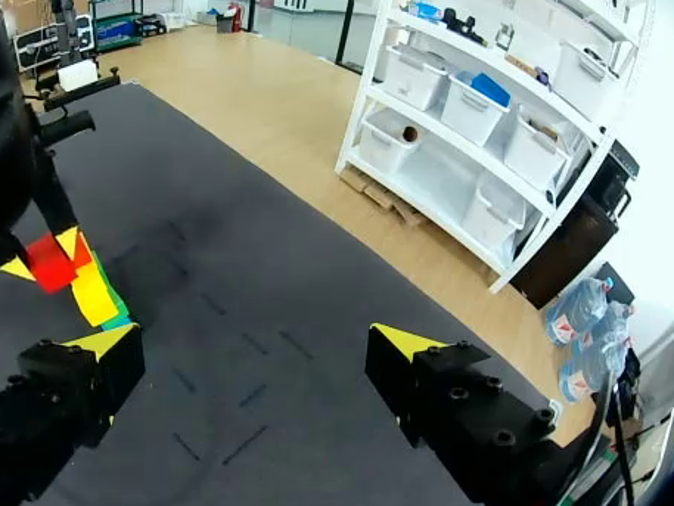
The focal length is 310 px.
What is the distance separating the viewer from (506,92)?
1.239 meters

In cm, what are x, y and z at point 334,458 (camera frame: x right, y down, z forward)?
(1.0, 21.0, 27.1)

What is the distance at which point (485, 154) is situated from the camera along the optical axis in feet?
3.924

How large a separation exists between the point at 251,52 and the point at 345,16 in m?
1.103

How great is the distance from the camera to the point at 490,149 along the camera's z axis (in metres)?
1.241

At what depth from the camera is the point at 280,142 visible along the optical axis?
1820 mm

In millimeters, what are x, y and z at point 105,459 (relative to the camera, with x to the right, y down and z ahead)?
(-201, 213, 189)

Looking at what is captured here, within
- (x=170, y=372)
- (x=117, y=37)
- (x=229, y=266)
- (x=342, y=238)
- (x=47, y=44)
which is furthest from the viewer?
(x=117, y=37)

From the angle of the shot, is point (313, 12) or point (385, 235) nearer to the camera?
point (385, 235)

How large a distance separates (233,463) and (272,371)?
11.0cm

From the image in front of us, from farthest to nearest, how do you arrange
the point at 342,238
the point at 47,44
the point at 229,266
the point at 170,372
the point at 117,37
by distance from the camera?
the point at 117,37
the point at 47,44
the point at 342,238
the point at 229,266
the point at 170,372

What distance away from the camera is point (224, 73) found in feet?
7.480

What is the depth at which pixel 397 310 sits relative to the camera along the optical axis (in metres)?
0.405

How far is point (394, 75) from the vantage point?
1259mm

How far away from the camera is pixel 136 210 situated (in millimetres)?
374

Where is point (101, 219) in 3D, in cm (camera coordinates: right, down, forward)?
(-32.7, -4.1, 34.5)

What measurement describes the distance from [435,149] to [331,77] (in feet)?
4.998

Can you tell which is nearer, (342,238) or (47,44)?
(342,238)

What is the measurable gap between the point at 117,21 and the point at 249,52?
1602 millimetres

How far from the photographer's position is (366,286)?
1.359ft

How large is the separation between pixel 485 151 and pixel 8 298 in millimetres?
1544

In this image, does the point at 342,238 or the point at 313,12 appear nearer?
the point at 342,238

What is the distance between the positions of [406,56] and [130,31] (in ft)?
10.594
